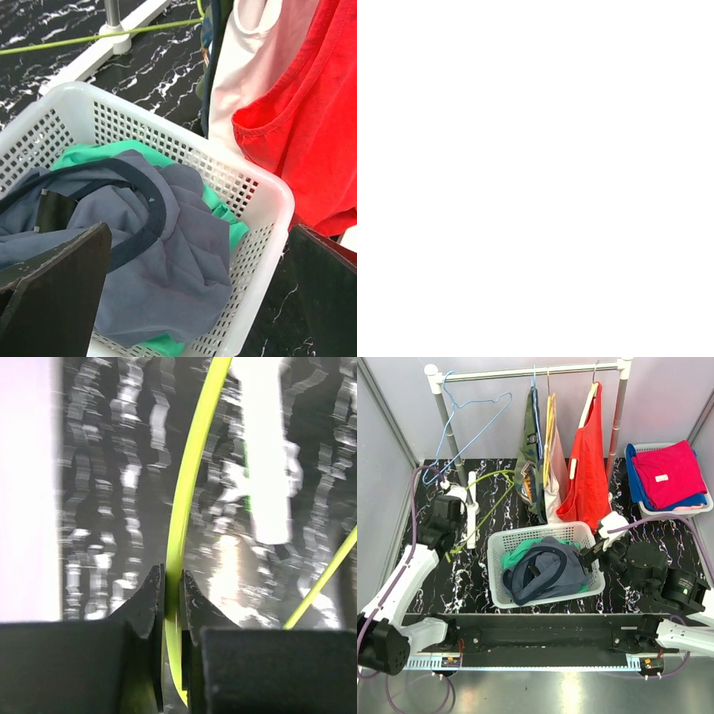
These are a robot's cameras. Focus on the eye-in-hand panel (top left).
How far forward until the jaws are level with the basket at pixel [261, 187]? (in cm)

17.7

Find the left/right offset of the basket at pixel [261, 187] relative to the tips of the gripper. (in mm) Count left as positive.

-79

